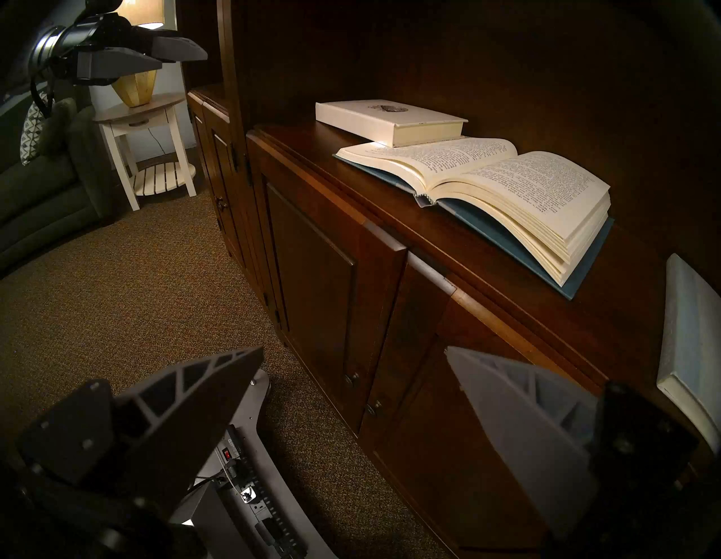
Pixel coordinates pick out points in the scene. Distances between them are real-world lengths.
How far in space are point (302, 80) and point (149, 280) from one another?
3.915ft

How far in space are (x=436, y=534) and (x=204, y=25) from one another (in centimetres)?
153.1

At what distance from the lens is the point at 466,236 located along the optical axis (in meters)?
0.266

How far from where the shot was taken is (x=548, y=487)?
5.7 cm

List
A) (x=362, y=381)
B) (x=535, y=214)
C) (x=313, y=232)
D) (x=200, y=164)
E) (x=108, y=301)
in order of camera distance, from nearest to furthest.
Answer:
(x=535, y=214) < (x=313, y=232) < (x=362, y=381) < (x=108, y=301) < (x=200, y=164)

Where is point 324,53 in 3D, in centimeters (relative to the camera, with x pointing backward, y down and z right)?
(-48.6, -44.1, -6.2)

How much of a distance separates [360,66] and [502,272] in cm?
57.4

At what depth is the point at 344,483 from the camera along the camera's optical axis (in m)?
0.712

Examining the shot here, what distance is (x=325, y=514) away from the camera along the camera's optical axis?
654mm

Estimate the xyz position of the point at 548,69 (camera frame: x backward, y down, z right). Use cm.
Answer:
(-31.0, -29.0, 27.0)

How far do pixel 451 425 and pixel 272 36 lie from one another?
0.654 meters

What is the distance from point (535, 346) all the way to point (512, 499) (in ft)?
0.745

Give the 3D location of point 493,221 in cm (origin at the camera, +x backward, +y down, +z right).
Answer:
(-25.6, -5.4, 13.3)

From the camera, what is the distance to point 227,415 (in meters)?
0.084

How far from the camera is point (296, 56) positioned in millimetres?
459

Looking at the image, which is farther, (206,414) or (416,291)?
(416,291)

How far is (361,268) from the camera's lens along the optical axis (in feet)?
1.091

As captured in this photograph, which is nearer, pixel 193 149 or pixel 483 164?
pixel 483 164

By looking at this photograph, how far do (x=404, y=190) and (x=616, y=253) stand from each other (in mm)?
261

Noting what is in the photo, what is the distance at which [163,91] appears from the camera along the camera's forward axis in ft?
5.501

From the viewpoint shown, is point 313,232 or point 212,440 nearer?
point 212,440

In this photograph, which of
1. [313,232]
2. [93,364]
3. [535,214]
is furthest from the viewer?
[93,364]

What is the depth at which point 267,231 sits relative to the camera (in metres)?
0.595
